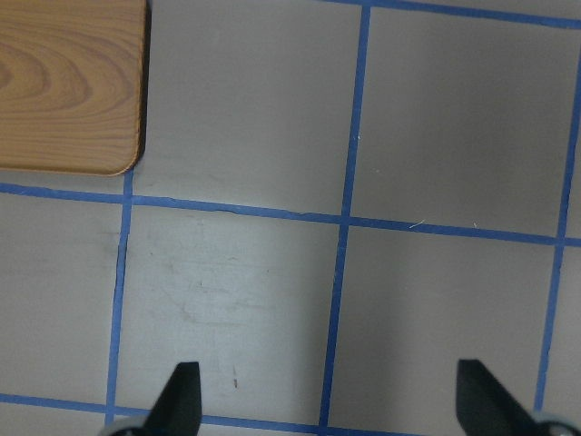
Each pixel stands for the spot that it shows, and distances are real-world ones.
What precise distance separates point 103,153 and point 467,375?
0.435 meters

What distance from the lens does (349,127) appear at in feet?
1.515

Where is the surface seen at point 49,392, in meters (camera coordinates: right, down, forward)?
(-0.278, 0.199, 0.473)

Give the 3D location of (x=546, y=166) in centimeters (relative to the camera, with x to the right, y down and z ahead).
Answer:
(27.8, -5.6, 46.4)

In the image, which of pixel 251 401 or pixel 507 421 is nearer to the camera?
pixel 507 421

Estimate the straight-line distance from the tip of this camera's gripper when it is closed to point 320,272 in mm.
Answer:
308

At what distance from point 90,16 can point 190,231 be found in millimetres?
256

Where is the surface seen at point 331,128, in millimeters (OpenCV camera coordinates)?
(41, -98, 462)

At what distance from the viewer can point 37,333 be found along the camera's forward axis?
0.471m

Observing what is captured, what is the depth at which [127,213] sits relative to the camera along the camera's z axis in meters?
0.465

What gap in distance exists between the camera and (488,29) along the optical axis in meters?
0.458

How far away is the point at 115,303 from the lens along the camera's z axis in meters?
0.469

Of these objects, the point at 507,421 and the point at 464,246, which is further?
the point at 464,246

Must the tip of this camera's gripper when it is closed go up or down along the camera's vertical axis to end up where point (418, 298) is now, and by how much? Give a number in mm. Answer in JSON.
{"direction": "down", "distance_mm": 32}

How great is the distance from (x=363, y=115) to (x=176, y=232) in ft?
0.799

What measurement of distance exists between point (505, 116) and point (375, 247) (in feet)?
0.665

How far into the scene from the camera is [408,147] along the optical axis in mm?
463

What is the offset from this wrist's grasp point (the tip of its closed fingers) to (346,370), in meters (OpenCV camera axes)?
(0.046, 0.114, 0.313)

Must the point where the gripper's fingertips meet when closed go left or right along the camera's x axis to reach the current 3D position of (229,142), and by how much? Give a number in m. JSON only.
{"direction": "left", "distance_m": 0.084}

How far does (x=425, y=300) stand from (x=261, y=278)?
0.184m

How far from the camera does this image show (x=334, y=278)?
1.537 feet

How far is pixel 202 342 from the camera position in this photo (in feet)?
1.547

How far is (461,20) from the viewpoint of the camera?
0.457m

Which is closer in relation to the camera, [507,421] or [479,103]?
[507,421]

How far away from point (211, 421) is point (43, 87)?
16.29 inches
